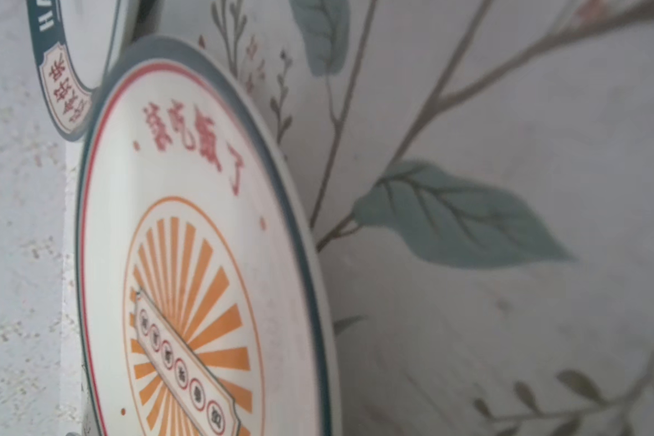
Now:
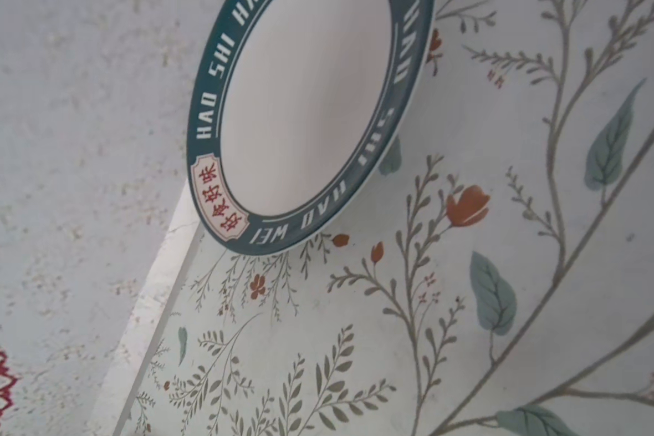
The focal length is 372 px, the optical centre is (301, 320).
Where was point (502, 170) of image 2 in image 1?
out of view
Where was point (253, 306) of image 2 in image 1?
hidden
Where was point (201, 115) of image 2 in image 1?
[39, 0]
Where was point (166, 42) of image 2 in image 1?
out of view
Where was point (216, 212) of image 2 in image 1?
[67, 108]
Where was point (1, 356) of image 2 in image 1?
out of view
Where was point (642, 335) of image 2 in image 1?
out of view
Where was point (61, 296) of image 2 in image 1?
out of view
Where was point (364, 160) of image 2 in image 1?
out of view
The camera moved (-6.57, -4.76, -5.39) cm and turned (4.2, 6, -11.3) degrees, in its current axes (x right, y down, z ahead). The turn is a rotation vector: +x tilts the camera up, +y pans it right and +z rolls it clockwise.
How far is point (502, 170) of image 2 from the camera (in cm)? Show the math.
In image 1: out of view, so can't triangulate
Estimated depth ~ 14.2 cm
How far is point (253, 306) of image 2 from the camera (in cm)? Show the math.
In image 1: hidden, so can't triangulate
Estimated depth ~ 23.6 cm
